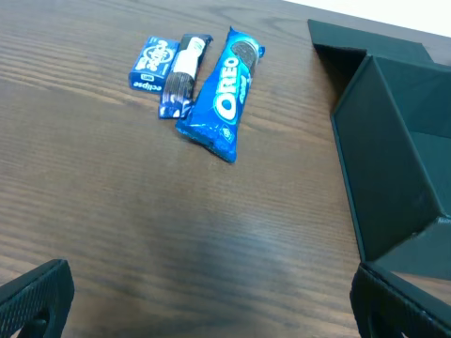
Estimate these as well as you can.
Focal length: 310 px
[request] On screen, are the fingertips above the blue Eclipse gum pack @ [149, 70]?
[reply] No.
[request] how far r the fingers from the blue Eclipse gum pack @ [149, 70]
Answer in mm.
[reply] 260 millimetres away.
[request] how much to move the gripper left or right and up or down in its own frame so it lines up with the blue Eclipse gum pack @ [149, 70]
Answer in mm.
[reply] It's 61 millimetres to the left and 26 millimetres up.
